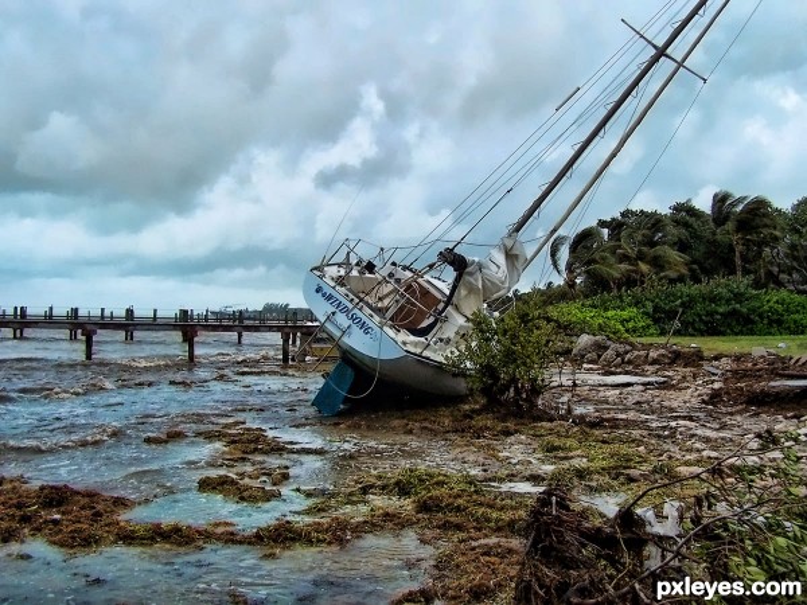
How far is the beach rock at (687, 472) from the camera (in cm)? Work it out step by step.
Opposite edges: (674, 470), (704, 469)
Physical size ≈ 38.4 cm
Apparent size = √((704 − 674)² + (470 − 469)²) = 30 px
Focal length ≈ 740 px
Depth = focal length × physical size / apparent size = 740 × 38.4 / 30 = 947.2 cm
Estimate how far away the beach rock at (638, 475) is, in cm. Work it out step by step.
Opposite edges: (622, 475), (650, 475)
Physical size ≈ 36.7 cm
Apparent size = 650 − 622 = 28 px
Depth = focal length × physical size / apparent size = 740 × 36.7 / 28 = 969.9 cm
